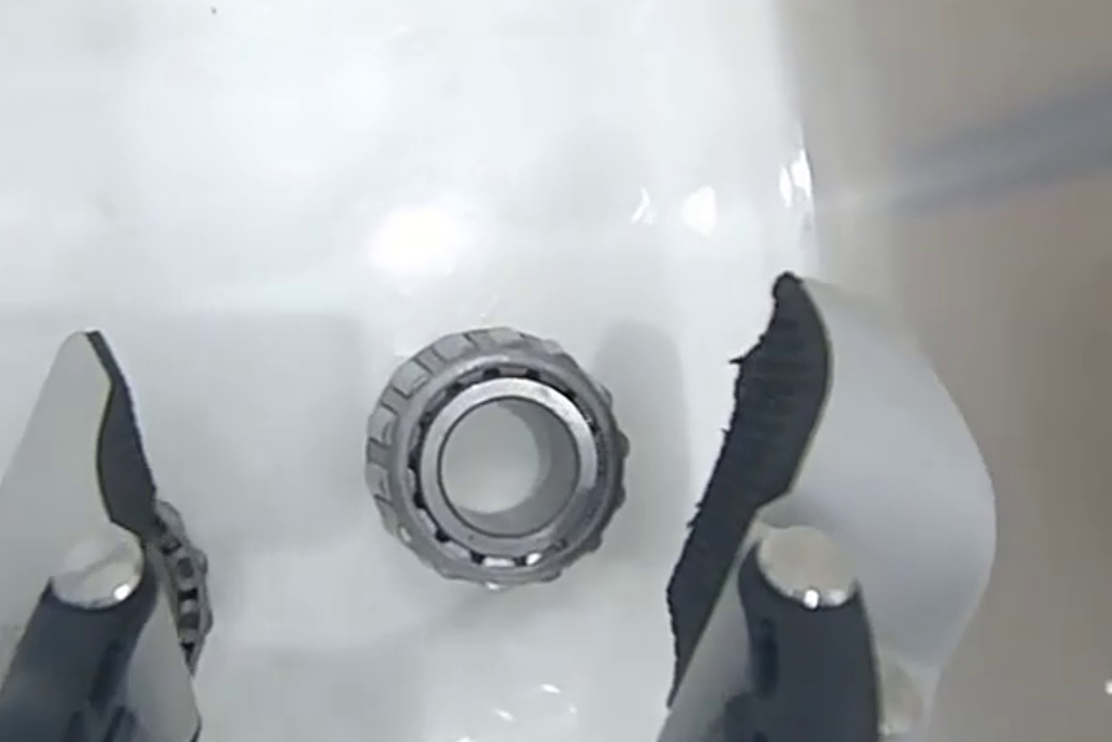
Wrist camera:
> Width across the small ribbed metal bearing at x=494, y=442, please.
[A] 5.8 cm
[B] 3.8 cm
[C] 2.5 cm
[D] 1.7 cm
B
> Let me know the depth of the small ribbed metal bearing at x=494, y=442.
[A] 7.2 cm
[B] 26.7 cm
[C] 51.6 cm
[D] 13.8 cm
D
